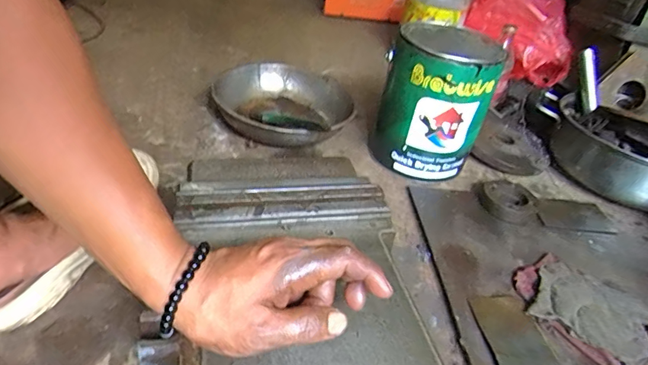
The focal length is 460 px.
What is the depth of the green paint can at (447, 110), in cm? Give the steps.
Edge pixels: (459, 26), (399, 174)
True size ≈ 25.0 cm
Size in the image = √((459 − 399)² + (174 − 26)²) = 160 px
Distance from the camera = focal length × true size ÷ size in the image = 460 × 25.0 ÷ 160 = 71.9 cm
